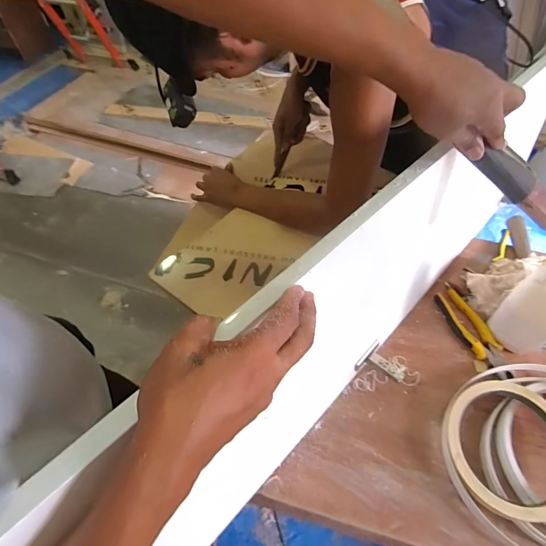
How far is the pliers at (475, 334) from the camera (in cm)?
68.6
